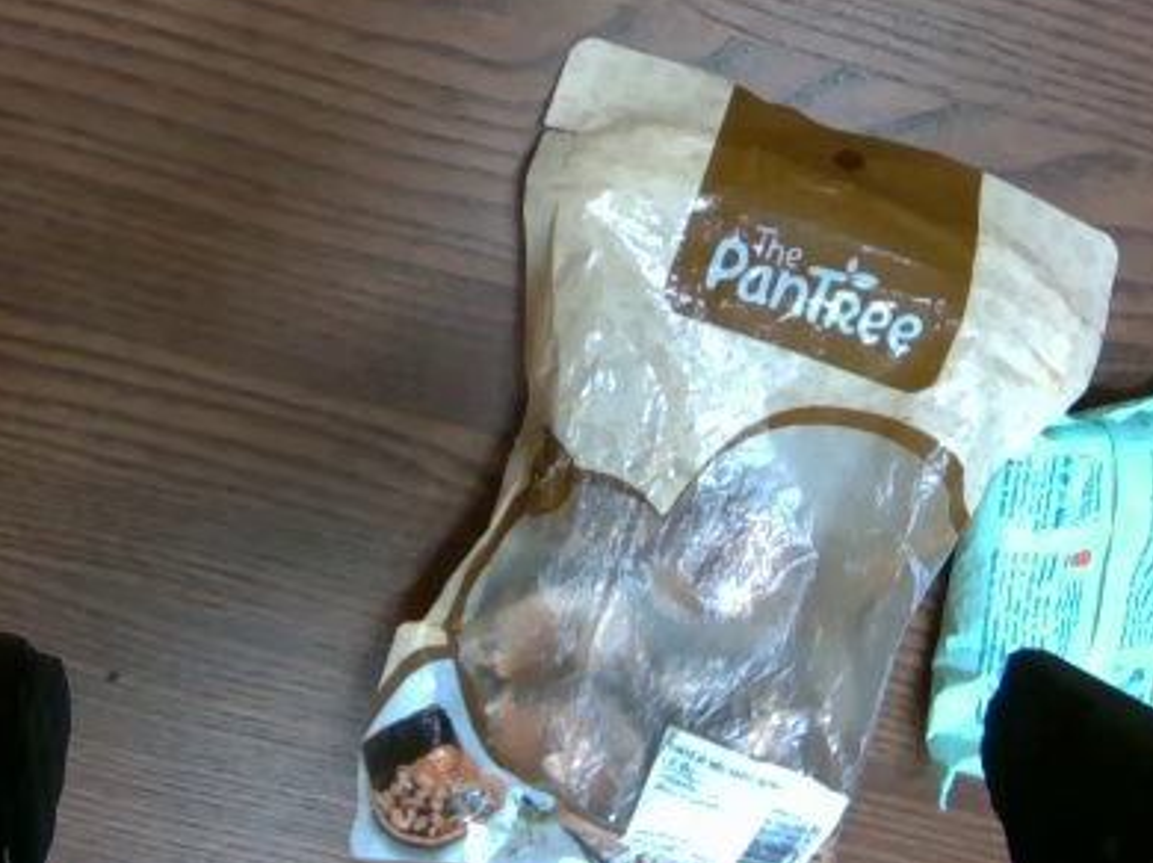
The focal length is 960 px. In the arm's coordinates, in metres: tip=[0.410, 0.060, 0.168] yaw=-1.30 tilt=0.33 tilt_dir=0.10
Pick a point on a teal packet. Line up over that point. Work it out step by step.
Teal packet: at (1098, 545)
Spot straight below the gripper: (474, 393)
Offset right in the image: about 0.166 m
Offset up in the image: about -0.036 m
Image right, in the arm's axes = (cos(yaw), sin(yaw)) = (cos(-1.30), sin(-1.30)) = (0.267, -0.964)
Image up, in the arm's axes = (-sin(yaw), cos(yaw)) = (0.964, 0.267)
Move = offset right * image right + offset up * image up = 0.166 * (0.267, -0.964) + (-0.036) * (0.964, 0.267) = (0.010, -0.170) m
New position = tip + move = (0.410, 0.060) + (0.010, -0.170) = (0.420, -0.110) m
Distance to move = sqrt(0.010^2 + (-0.170)^2) = 0.170 m
Lined up already (within 0.02 m)? 0.170 >= 0.02, so no
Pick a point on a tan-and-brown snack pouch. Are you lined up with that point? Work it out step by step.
Tan-and-brown snack pouch: at (817, 311)
Spot straight below the gripper: (474, 393)
Offset right in the image: about 0.082 m
Offset up in the image: about 0.026 m
Image right, in the arm's axes = (cos(yaw), sin(yaw)) = (cos(-1.30), sin(-1.30)) = (0.267, -0.964)
Image up, in the arm's axes = (-sin(yaw), cos(yaw)) = (0.964, 0.267)
Move = offset right * image right + offset up * image up = 0.082 * (0.267, -0.964) + 0.026 * (0.964, 0.267) = (0.047, -0.072) m
New position = tip + move = (0.410, 0.060) + (0.047, -0.072) = (0.457, -0.012) m
Distance to move = sqrt(0.047^2 + (-0.072)^2) = 0.086 m
Lined up (within 0.02 m)? 0.086 >= 0.02, so no
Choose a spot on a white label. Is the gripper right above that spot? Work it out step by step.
White label: at (731, 814)
Spot straight below the gripper: (474, 393)
Offset right in the image: about 0.066 m
Offset up in the image: about -0.105 m
Image right, in the arm's axes = (cos(yaw), sin(yaw)) = (cos(-1.30), sin(-1.30)) = (0.267, -0.964)
Image up, in the arm's axes = (-sin(yaw), cos(yaw)) = (0.964, 0.267)
Move = offset right * image right + offset up * image up = 0.066 * (0.267, -0.964) + (-0.105) * (0.964, 0.267) = (-0.084, -0.092) m
New position = tip + move = (0.410, 0.060) + (-0.084, -0.092) = (0.326, -0.032) m
Distance to move = sqrt((-0.084)^2 + (-0.092)^2) = 0.125 m
Lined up (within 0.02 m)? 0.125 >= 0.02, so no
